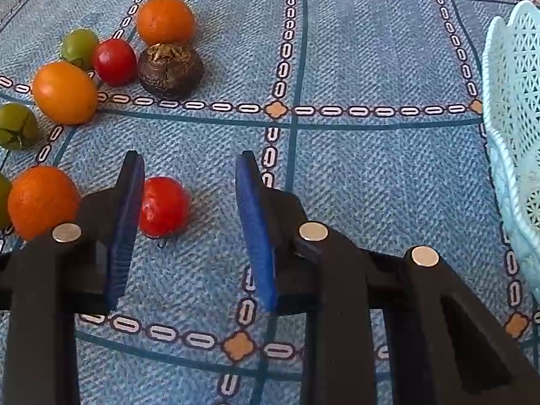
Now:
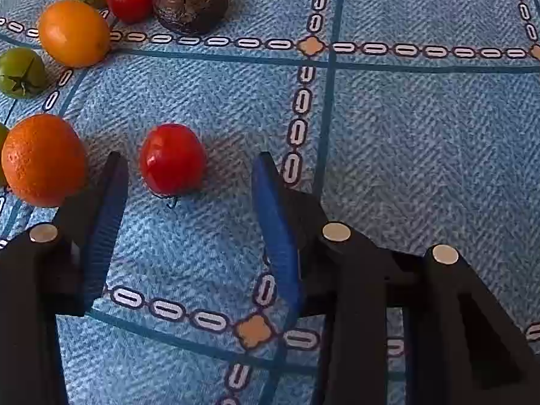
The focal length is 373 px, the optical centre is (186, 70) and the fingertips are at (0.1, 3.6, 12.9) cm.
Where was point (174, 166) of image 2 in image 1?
[164, 211]
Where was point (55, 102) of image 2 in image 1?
[48, 155]
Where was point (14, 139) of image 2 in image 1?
[22, 183]
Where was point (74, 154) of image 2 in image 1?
[72, 200]
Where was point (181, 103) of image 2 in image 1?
[164, 159]
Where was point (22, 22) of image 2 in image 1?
[11, 77]
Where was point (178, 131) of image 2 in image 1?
[166, 181]
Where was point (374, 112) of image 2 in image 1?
[331, 165]
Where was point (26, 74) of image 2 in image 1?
[22, 128]
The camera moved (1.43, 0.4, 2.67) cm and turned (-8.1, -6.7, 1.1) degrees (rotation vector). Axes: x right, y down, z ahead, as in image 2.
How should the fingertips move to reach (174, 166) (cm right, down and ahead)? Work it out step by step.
Match in image 1: (164, 211)
Lens distortion: small
Corrected for the turn = (164, 211) rotated by (8.1, 6.7, -1.1) degrees = (210, 153)
Parallax in x = 210 - 174 = 36 px
Pixels from centre = 210 - 186 = 24 px
Depth = (focal length × move right - pixels from centre × move ahead) / parallax = (373 × 1.43 - 24 × 2.67) / 36 = (533.39 - 64.08) / 36 = 469.31 / 36 = 13.0 cm
Right of the camera = (x - centre x) × depth / focal length = (174 - 186) × 13.0 / 373 = -0.4 cm
Down from the camera = (y - centre y) × depth / focal length = (166 - 70) × 13.0 / 373 = 3.3 cm
From the fingertips = (right, down, depth) - fingertips = (-0.4, 3.3, 13.0) - (0.1, 3.6, 12.9) = (-0.5, -0.3, 0.1) cm
Between the fingers? yes
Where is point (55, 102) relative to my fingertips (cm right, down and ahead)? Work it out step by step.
Match in image 1: (48, 155)
Lens distortion: too large to triangulate
Estimated depth ≈ 19.0 cm
Right of the camera ≈ -7.0 cm
Down from the camera ≈ 1.7 cm
From the fingertips = (right, down, depth) - fingertips = (-7.0, 1.7, 19.0) - (0.1, 3.6, 12.9) = (-7.1, -1.9, 6.1) cm
Between the fingers? no
